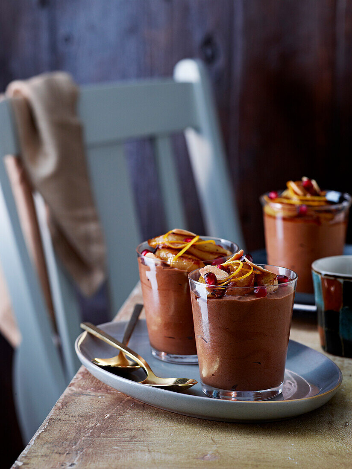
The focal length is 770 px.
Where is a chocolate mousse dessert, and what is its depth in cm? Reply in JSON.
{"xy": [242, 327], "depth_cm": 61.3}
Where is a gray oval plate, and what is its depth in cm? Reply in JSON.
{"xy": [292, 400], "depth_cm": 59.5}
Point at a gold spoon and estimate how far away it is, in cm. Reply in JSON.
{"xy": [142, 362], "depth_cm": 66.5}
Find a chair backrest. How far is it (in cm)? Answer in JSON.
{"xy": [155, 125], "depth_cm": 127.2}
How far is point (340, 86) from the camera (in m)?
1.463
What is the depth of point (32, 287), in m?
1.008
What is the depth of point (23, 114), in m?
1.062
